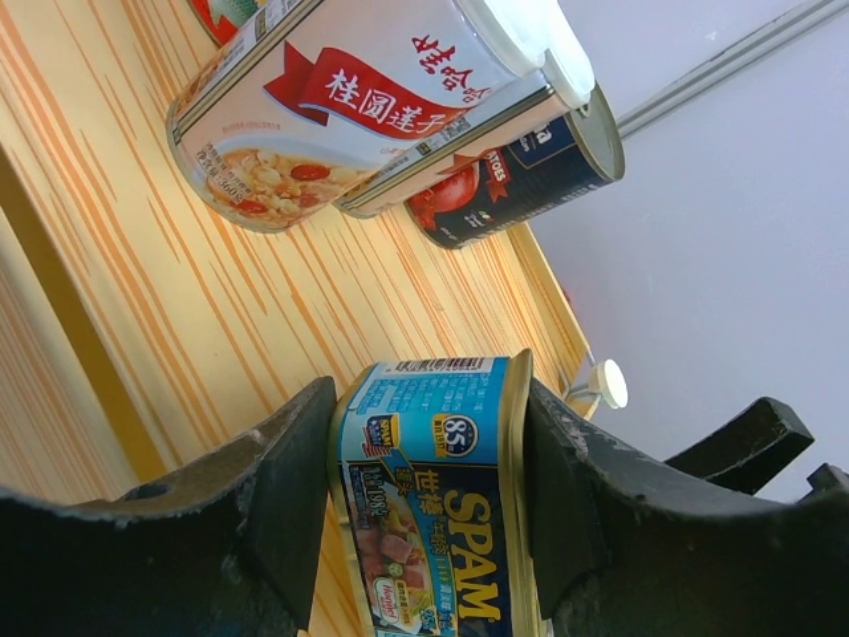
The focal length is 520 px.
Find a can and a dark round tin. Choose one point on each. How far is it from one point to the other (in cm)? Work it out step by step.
Can: pixel (426, 470), depth ≈ 12.3 cm
Dark round tin: pixel (571, 158), depth ≈ 24.9 cm
Difference in the image plane ≈ 13.2 cm
Depth difference = 24.9 - 12.3 = 12.6 cm
Distance = sqrt(difference in the image plane^2 + depth difference^2) = sqrt(13.2^2 + 12.6^2) = 18.2 cm
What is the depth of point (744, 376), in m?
0.775
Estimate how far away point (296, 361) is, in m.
0.190
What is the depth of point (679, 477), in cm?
7.9
